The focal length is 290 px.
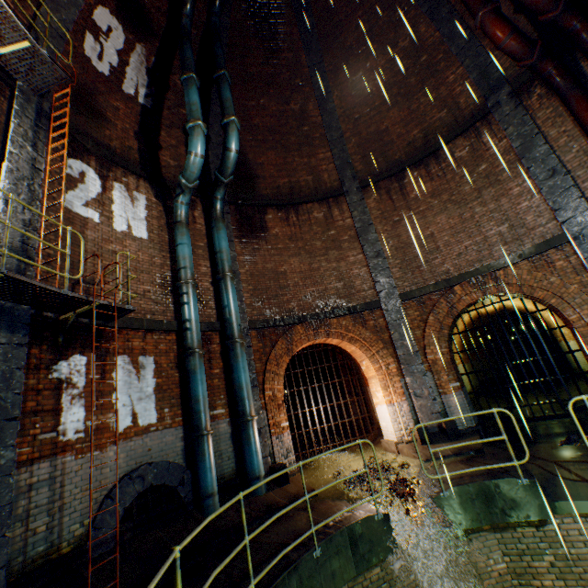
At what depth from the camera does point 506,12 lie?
9.05 m

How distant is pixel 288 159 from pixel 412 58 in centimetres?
592

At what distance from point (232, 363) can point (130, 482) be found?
3425 mm

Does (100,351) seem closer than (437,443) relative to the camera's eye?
Yes

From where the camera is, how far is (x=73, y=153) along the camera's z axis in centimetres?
745

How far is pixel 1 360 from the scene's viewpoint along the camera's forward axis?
464 centimetres

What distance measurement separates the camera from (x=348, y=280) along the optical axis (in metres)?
11.0

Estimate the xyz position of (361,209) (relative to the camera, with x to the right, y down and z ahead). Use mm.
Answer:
(2674, -3365, 11641)

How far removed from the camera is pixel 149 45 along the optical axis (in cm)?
988

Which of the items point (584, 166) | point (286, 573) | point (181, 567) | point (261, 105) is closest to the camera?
point (286, 573)

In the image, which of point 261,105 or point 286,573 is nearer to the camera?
point 286,573

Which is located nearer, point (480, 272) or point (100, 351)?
point (100, 351)

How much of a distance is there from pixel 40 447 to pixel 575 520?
9.51 metres

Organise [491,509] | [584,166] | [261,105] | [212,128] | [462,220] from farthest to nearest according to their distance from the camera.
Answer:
[261,105] > [212,128] > [462,220] > [584,166] > [491,509]

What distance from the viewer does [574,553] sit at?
524 centimetres

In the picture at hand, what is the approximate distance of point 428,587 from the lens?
5.52 meters

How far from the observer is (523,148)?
8820 millimetres

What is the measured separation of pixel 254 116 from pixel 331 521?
13789 mm

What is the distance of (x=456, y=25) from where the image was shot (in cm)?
996

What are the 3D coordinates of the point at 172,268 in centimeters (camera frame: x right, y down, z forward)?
(-365, -76, 881)

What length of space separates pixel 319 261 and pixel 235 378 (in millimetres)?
5449

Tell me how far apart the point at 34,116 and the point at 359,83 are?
11.3 metres

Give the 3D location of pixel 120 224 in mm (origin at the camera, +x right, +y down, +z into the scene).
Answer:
(-4726, -1893, 8023)
